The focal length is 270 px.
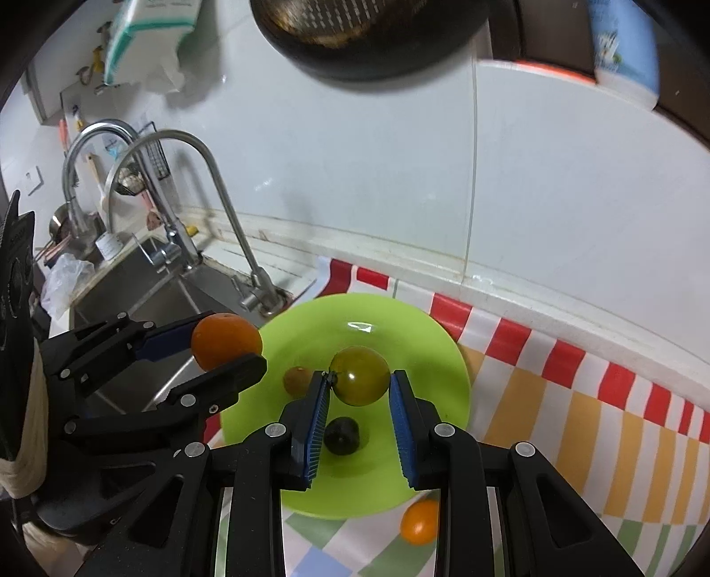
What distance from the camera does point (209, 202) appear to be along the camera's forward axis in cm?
46.9

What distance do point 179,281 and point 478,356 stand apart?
0.524m

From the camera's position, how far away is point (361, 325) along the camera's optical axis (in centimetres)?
27.7

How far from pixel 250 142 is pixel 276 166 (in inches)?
2.25

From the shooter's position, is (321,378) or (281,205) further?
(281,205)

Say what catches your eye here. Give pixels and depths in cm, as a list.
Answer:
- sink [134,289]: 60.9 cm
- small orange fruit [419,521]: 13.2 cm
- dark round fruit [341,436]: 18.1 cm
- striped cloth [577,413]: 17.6 cm
- small brown fruit [296,380]: 21.9 cm
- yellow-green tomato [360,376]: 11.4 cm

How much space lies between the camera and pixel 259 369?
0.133 metres

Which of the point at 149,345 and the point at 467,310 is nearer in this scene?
the point at 149,345

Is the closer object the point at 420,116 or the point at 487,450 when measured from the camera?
the point at 487,450

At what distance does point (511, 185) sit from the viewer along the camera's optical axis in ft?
0.574

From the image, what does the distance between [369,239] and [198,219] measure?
45.3 centimetres

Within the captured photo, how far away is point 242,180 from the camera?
36.3 cm

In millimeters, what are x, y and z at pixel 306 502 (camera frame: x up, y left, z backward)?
(-140, 37, -156)

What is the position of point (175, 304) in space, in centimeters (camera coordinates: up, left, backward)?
(0.1, 32.9, -41.2)

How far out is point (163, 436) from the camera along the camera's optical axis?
0.077 m

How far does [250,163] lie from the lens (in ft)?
1.069

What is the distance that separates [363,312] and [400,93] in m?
0.212

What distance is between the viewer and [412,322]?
26.0cm
